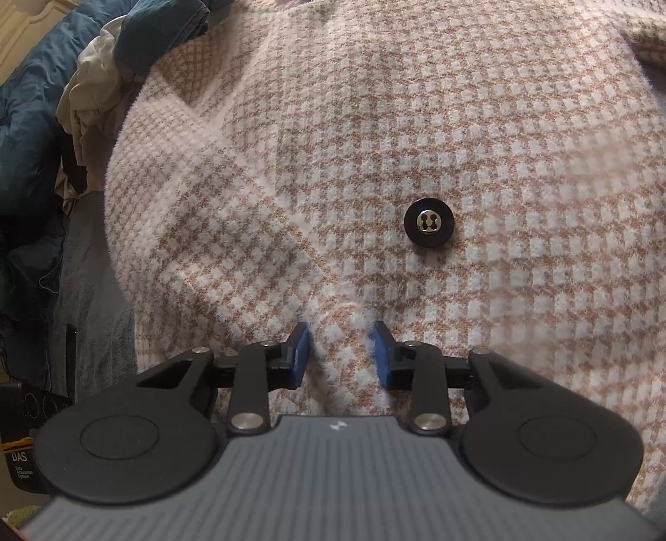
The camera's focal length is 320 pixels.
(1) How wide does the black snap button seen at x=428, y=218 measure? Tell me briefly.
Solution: Looks like 0.027 m.
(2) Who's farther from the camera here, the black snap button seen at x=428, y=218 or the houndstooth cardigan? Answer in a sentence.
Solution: I'd go with the houndstooth cardigan.
